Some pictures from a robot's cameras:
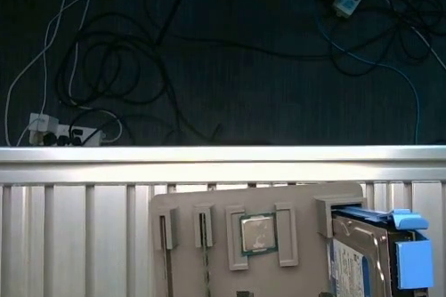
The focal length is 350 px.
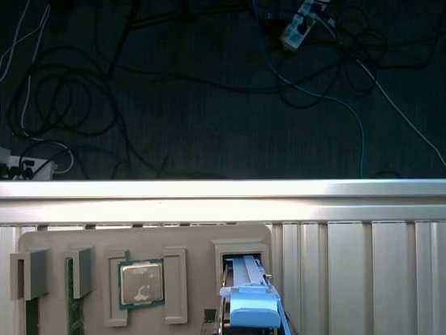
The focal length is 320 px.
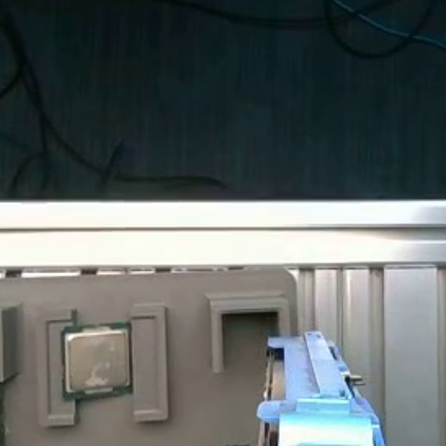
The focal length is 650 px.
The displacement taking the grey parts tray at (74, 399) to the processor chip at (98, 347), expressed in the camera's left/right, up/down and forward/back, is 1.2 cm right, 2.6 cm up and 0.3 cm forward.
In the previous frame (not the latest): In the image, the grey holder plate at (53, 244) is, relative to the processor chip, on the left.
